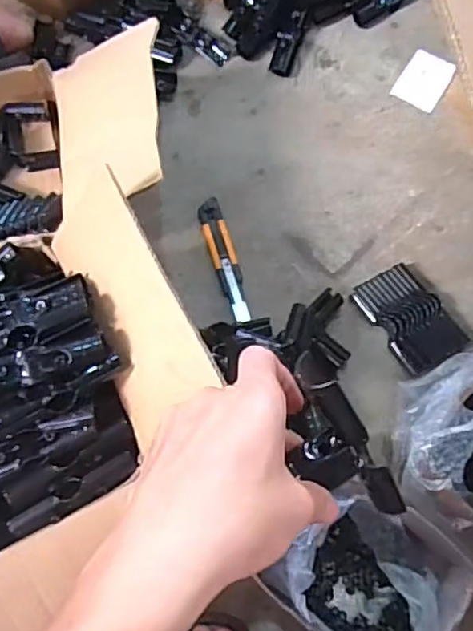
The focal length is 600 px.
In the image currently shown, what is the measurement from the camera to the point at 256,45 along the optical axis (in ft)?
2.903

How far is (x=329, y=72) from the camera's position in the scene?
88.3 cm

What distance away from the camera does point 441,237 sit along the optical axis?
80.4 cm

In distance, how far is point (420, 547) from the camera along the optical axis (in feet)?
2.173

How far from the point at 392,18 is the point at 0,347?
77.3cm

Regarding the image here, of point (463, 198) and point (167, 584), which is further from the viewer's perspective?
point (463, 198)

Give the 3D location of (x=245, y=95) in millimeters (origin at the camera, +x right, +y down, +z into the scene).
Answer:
(14, -328, 880)

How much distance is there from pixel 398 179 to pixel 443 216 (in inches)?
3.22

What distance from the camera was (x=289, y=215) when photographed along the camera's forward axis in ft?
2.678

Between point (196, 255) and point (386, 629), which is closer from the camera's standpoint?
point (386, 629)

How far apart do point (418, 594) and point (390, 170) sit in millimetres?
537

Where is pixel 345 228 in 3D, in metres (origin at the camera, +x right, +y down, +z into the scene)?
(0.147, -0.119, 0.807)

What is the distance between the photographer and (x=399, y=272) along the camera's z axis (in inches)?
30.02

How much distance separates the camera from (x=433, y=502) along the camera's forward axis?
62.8 cm

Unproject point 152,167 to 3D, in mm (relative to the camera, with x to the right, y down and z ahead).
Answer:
(-87, -153, 612)

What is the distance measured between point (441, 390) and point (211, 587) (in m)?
0.486

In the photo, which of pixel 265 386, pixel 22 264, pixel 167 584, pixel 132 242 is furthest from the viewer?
pixel 22 264

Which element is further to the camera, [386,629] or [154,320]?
[386,629]

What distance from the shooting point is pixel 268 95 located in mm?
880

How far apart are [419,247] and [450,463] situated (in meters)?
0.310

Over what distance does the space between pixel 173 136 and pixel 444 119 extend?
397mm

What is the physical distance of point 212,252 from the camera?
0.792 m

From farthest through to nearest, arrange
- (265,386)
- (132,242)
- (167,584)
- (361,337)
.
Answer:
(361,337), (132,242), (265,386), (167,584)
